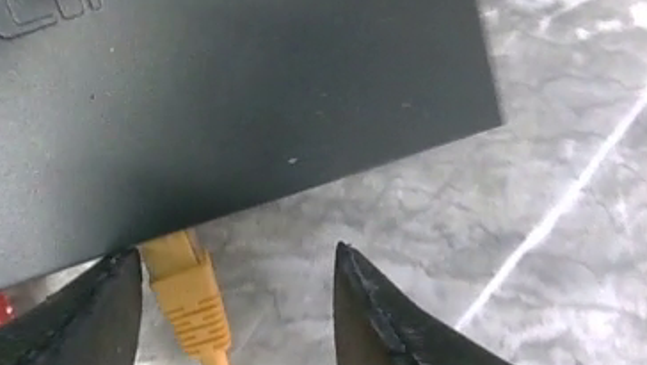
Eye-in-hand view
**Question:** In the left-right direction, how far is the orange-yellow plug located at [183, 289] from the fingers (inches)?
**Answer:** From here, 0.4 inches left.

